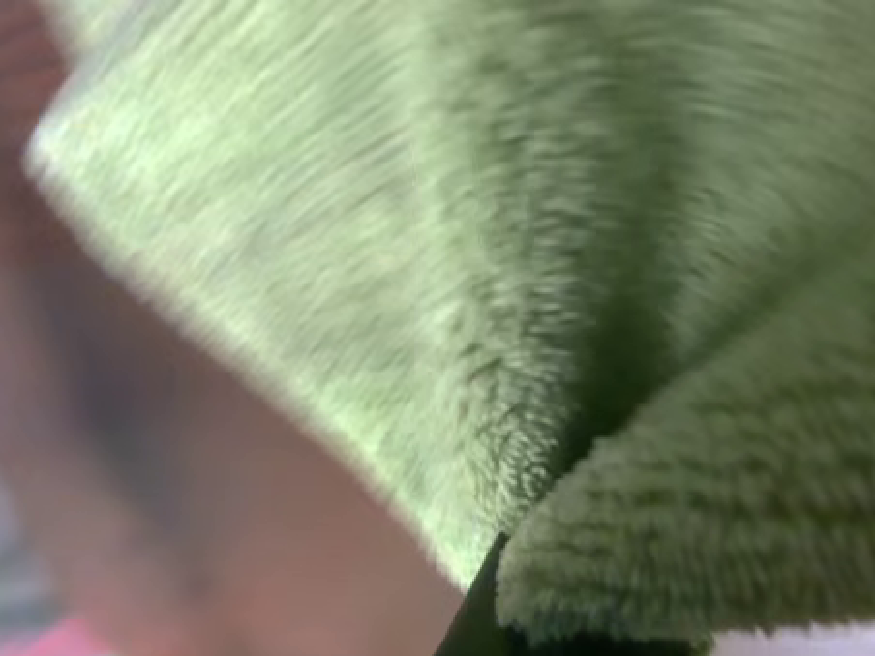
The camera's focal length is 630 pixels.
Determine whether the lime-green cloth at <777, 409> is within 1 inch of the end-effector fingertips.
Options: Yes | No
No

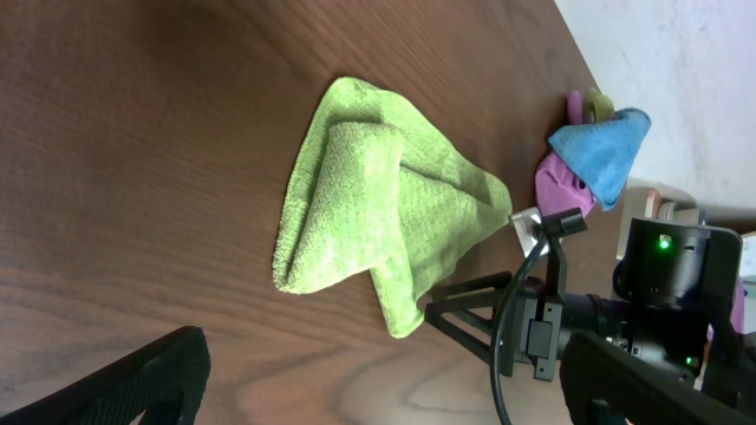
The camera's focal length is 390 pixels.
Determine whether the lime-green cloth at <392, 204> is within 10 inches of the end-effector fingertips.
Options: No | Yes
Yes

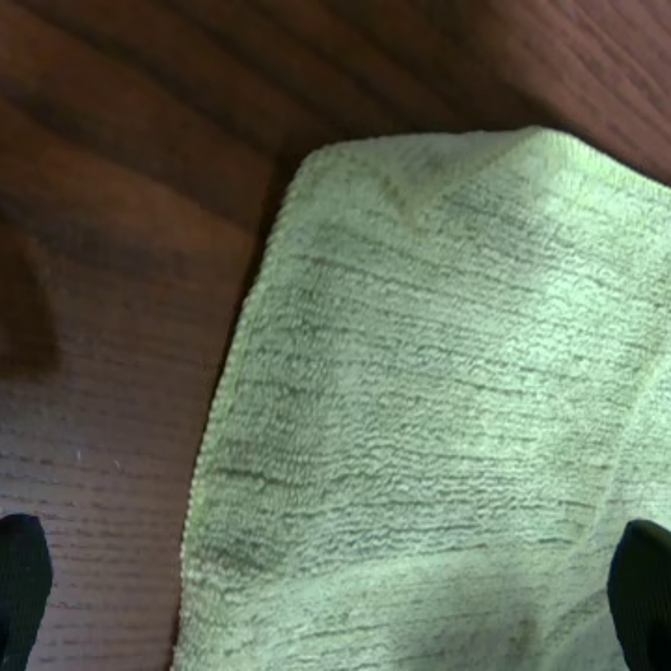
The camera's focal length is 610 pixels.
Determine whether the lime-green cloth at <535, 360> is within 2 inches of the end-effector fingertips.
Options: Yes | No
No

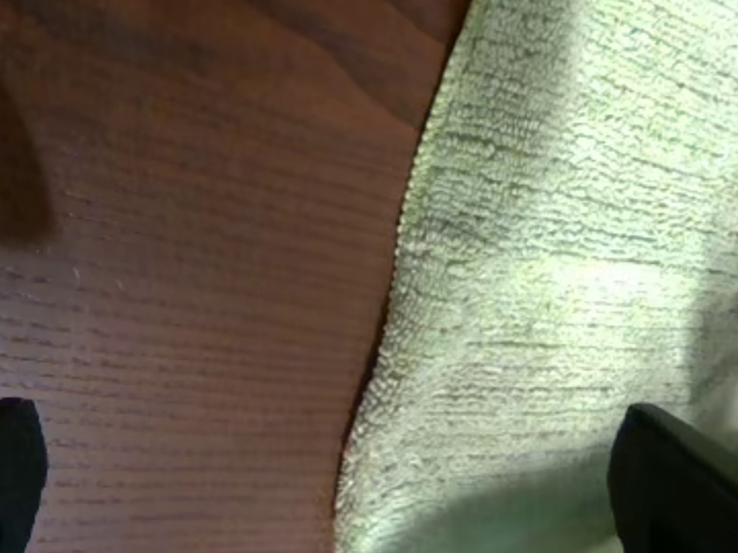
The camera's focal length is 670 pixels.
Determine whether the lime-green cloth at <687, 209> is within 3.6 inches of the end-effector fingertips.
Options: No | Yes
No

